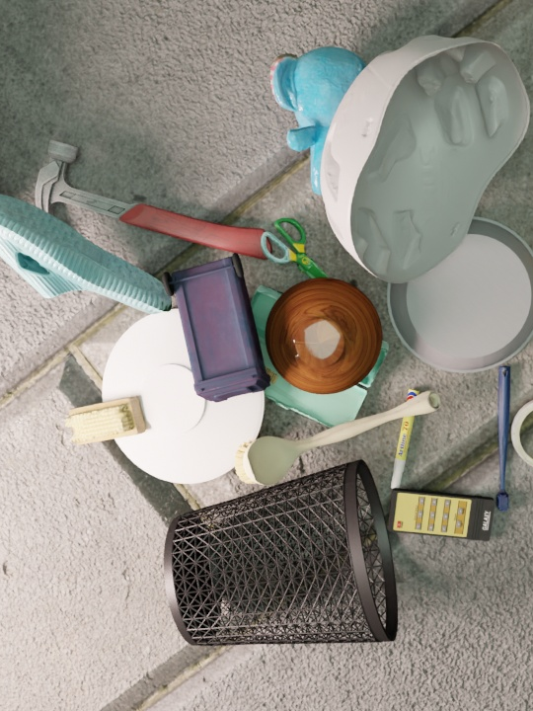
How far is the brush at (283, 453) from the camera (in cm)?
113.4
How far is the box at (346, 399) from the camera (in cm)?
116.8
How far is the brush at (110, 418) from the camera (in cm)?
118.0
